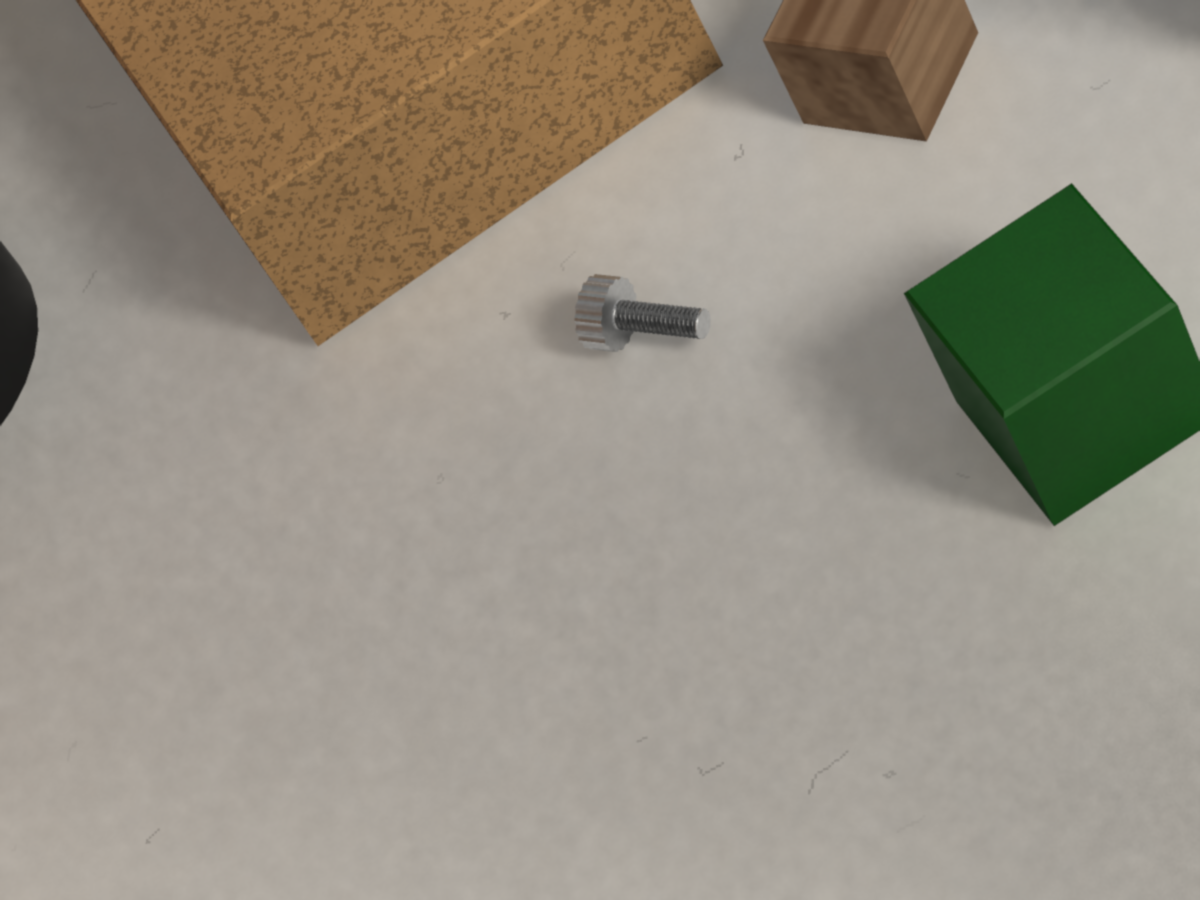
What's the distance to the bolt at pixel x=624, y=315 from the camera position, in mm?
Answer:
roughly 735 mm
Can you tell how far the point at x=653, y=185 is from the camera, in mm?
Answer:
roughly 763 mm
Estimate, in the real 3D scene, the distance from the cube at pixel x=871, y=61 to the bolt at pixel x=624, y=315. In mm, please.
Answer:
roughly 67 mm
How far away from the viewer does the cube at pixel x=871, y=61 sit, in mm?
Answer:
roughly 728 mm
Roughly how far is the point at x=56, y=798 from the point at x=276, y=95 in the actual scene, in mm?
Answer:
roughly 141 mm
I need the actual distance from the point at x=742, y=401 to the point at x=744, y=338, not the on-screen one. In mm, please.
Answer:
roughly 15 mm
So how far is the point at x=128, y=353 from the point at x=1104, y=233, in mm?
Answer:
roughly 217 mm
